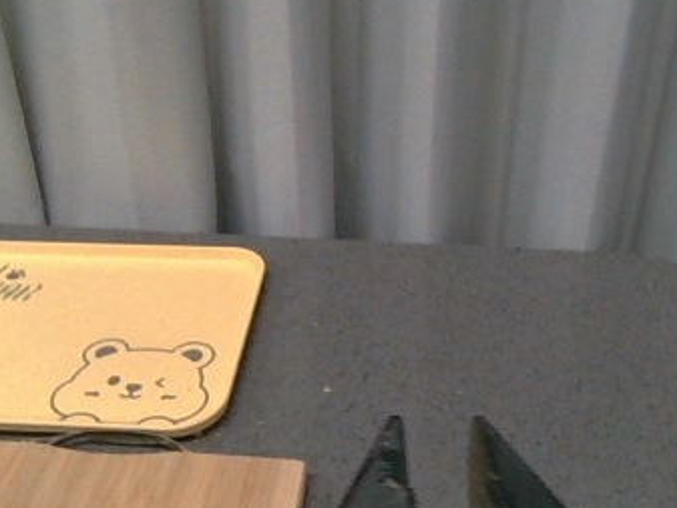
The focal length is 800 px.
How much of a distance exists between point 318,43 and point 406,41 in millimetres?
73

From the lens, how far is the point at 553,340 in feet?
1.937

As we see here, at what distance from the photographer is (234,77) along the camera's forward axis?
2.251ft

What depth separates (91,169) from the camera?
72.6cm

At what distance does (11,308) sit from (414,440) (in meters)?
0.342

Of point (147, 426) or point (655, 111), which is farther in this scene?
point (655, 111)

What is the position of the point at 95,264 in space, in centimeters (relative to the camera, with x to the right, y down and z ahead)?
(-20.9, 0.9, 69.0)

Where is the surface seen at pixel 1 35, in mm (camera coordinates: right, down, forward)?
(-283, -184, 672)

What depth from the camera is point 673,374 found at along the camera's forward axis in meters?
0.553

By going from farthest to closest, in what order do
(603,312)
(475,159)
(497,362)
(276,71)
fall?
(475,159)
(276,71)
(603,312)
(497,362)

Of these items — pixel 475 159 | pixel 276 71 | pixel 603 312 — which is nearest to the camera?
pixel 603 312

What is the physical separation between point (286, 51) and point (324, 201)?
14.6 centimetres

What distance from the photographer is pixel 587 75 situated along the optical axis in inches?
25.30

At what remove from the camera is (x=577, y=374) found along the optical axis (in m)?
0.556

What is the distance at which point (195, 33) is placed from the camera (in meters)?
0.669

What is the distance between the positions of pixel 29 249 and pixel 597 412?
0.492m

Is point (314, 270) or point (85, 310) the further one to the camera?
point (314, 270)

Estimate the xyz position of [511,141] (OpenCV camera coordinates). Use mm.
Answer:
(153, -100, 709)

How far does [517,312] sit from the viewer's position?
2.057 feet

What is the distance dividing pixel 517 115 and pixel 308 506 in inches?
15.69

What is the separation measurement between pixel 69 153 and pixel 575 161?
1.466 feet

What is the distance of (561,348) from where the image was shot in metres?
0.583

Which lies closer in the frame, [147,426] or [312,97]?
[147,426]
